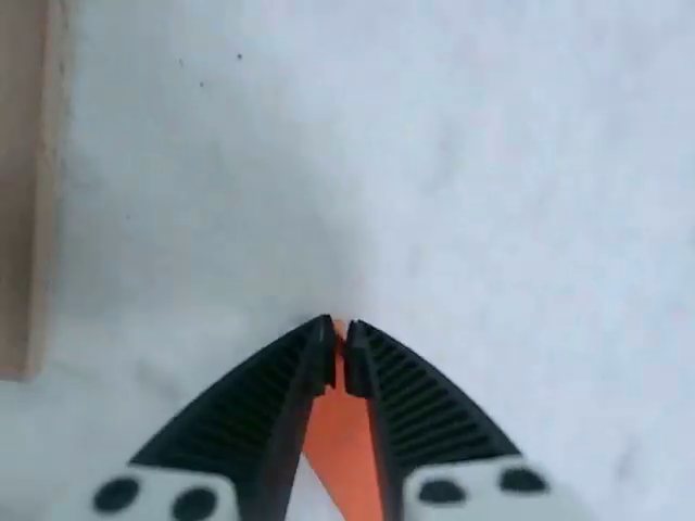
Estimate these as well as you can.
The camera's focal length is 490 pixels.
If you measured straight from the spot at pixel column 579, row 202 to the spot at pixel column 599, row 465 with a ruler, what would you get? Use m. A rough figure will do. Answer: approximately 0.09 metres
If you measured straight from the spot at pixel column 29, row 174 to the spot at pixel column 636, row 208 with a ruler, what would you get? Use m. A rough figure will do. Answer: approximately 0.16 metres
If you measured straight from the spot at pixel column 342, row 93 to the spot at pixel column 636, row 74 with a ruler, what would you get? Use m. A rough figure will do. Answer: approximately 0.08 metres
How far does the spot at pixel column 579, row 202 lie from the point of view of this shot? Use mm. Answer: approximately 137 millimetres
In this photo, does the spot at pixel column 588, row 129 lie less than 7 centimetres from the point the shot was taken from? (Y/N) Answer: N
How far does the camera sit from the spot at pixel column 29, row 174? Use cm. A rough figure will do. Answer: approximately 13 centimetres
